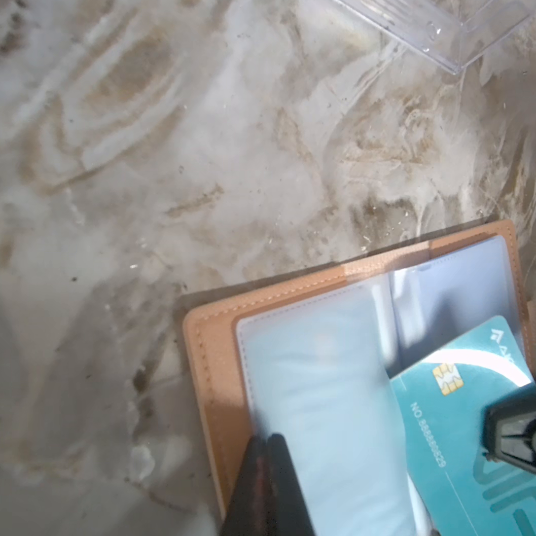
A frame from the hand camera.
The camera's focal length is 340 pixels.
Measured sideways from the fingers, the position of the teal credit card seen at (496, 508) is 0.088 metres to the right.
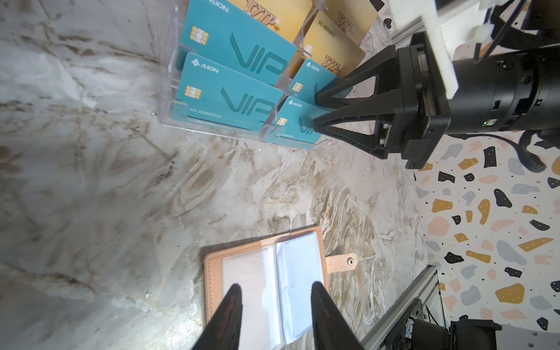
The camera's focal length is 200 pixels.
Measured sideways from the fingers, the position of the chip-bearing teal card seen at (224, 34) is 0.035 metres to the left.
